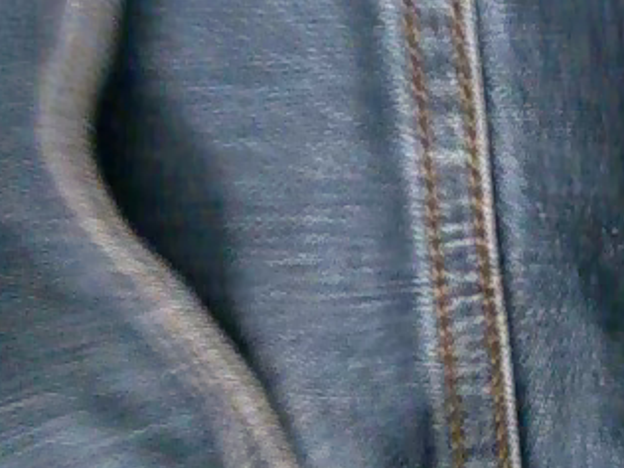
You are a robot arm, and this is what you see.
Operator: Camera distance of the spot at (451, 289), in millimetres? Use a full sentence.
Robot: The spot at (451, 289) is at a depth of 153 mm.
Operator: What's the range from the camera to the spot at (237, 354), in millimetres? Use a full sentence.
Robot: The spot at (237, 354) is at a depth of 167 mm.
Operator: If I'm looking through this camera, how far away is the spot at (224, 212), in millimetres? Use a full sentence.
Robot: The distance from the camera to the spot at (224, 212) comes out to 166 mm.
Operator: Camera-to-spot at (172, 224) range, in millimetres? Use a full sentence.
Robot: The camera is separated from the spot at (172, 224) by 170 mm.
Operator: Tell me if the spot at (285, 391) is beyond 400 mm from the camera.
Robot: No.
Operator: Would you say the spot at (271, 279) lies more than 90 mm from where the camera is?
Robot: Yes.
